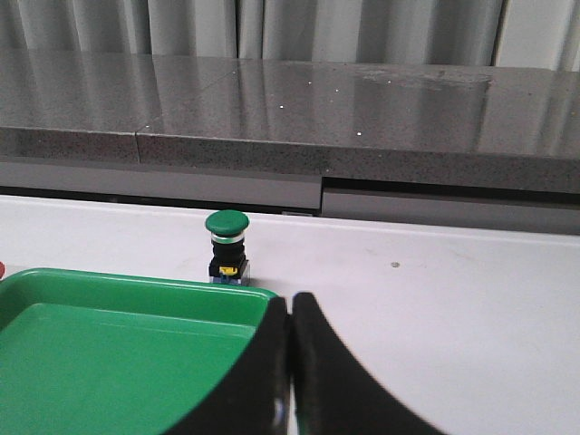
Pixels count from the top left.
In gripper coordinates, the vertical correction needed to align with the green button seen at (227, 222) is 78 mm down.
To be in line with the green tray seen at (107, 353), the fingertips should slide 145 mm left.
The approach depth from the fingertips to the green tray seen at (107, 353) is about 189 mm.
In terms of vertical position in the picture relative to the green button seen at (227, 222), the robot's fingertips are further down.
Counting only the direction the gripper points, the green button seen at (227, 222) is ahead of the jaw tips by 260 mm.
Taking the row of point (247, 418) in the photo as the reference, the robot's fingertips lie above it.
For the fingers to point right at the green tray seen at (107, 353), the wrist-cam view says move down.
